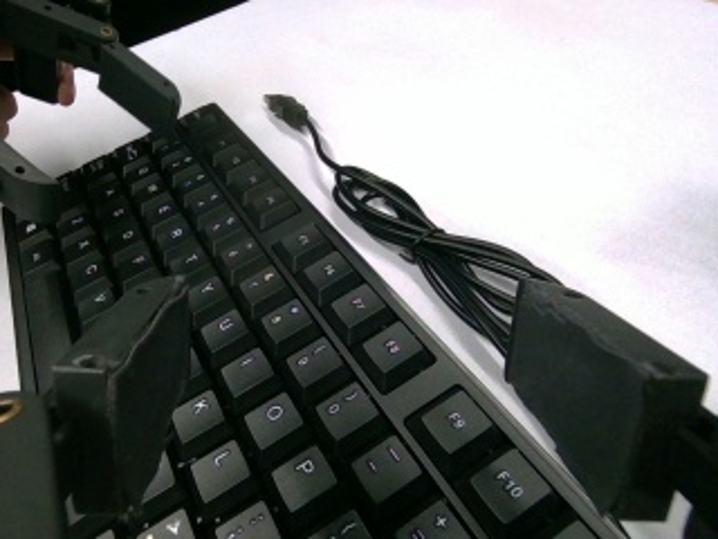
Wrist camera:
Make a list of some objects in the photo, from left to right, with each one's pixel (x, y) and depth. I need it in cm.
1. black keyboard: [313, 405]; 13.9 cm
2. black USB cable: [476, 279]; 17.2 cm

